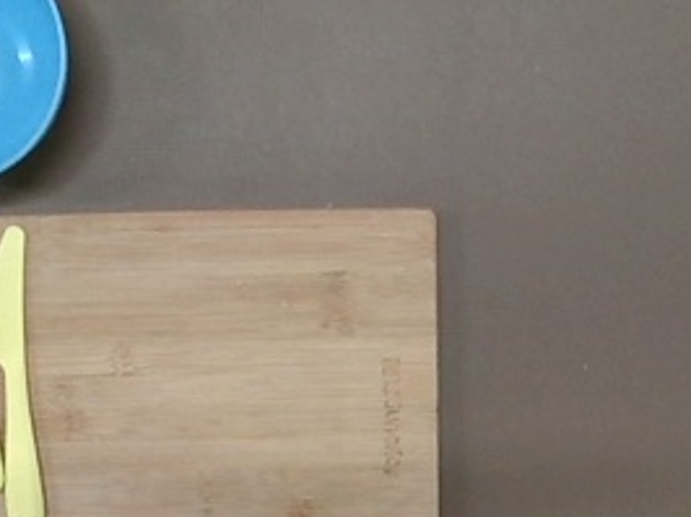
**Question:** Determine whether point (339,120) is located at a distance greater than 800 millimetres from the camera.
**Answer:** no

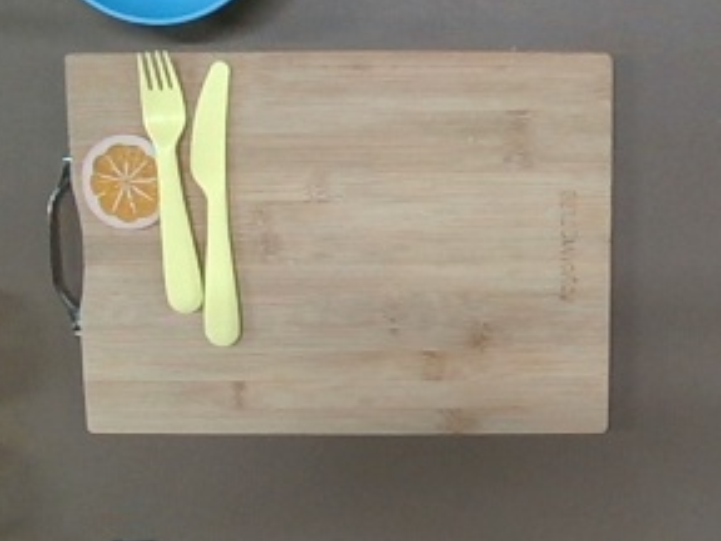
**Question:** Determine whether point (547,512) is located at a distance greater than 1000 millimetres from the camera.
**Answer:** no

